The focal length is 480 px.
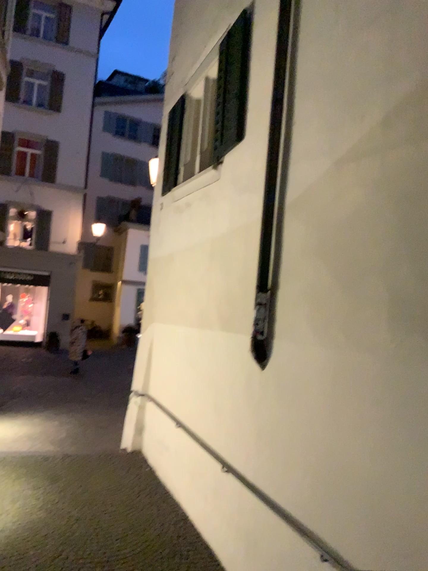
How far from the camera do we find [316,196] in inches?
126

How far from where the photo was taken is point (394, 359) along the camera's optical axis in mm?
2367

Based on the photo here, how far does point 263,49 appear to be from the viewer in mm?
4160

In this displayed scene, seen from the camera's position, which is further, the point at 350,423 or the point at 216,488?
the point at 216,488

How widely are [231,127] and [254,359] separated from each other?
232 centimetres

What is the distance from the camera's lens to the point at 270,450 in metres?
3.42

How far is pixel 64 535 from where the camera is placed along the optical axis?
4.40 meters

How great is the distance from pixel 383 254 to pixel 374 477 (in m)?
1.15

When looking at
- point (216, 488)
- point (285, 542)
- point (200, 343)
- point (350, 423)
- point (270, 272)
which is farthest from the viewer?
point (200, 343)

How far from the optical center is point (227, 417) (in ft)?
13.7

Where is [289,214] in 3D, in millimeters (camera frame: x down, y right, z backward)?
(-480, 565, -3504)

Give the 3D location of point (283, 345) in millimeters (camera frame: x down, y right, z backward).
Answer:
(479, 504, -3426)

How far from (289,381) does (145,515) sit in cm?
268

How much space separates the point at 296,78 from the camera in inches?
141

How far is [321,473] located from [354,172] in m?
1.80

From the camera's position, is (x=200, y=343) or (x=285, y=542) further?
(x=200, y=343)

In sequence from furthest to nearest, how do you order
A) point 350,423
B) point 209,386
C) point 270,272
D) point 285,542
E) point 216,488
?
point 209,386, point 216,488, point 270,272, point 285,542, point 350,423

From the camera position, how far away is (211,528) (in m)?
4.27

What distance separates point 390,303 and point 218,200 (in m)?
2.79

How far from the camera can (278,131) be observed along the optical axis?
3617 mm

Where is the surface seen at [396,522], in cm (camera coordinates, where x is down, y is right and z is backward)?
(114, 87, -224)

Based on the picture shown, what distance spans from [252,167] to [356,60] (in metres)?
1.44
